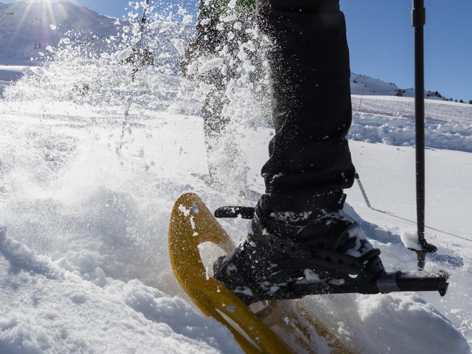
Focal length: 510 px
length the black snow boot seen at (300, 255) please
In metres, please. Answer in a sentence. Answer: Measured end to end, the black snow boot seen at (300, 255) is approximately 0.309 m.
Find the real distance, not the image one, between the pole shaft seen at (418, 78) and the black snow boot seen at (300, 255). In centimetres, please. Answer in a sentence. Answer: In the real scene, the pole shaft seen at (418, 78) and the black snow boot seen at (300, 255) are separated by 67.8 cm, point to point.
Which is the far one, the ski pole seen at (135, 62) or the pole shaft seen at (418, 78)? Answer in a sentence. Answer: Comparing the pole shaft seen at (418, 78) and the ski pole seen at (135, 62), the more distant object is the ski pole.
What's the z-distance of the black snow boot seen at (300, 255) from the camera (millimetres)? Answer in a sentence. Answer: The black snow boot seen at (300, 255) lies at roughly 954 mm from the camera.
